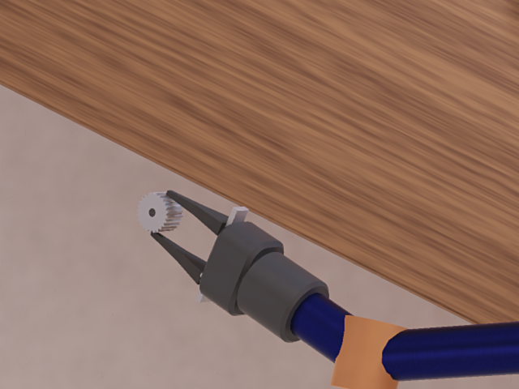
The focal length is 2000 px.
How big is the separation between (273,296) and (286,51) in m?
0.42

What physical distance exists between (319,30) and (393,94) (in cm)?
9.7

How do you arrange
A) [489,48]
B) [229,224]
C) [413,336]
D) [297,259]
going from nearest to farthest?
[413,336] → [229,224] → [489,48] → [297,259]

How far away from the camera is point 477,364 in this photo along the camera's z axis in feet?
5.11

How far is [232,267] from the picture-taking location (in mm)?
1663

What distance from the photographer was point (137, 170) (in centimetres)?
262.8

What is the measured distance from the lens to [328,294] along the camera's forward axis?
1659mm

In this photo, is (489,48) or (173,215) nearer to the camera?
(173,215)

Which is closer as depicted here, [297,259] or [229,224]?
[229,224]

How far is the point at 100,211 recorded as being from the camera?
262.2 cm

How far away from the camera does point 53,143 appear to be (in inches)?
103.59

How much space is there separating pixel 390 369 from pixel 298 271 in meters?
0.12

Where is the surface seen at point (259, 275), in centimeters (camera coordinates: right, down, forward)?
(0.0, 6.6, 164.6)

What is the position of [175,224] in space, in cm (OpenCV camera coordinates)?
(-7.3, 2.6, 173.8)

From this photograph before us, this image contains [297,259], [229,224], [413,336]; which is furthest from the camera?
[297,259]

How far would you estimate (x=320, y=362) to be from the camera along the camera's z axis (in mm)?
2603

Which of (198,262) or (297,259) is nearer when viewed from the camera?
(198,262)

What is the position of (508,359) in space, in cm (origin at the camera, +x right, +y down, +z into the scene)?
(19.3, 12.7, 154.7)

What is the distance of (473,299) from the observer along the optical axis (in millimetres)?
1966

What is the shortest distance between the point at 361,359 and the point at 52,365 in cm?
107.5

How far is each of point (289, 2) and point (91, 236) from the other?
2.343 ft

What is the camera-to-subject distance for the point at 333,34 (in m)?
1.99
